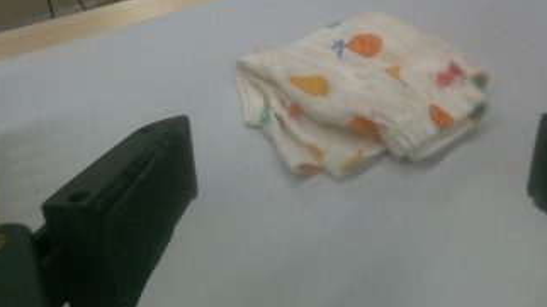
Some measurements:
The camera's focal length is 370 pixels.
the cloth width, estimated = 15.6 cm.
the cloth depth value = 24.6 cm.
